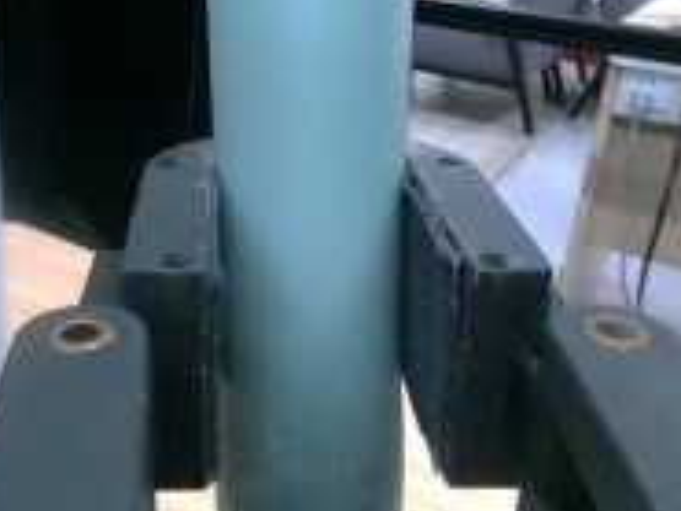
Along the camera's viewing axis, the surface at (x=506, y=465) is 9 centimeters out.
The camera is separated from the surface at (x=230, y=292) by 9 centimeters.
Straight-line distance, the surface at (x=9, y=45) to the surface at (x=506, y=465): 153 centimeters.
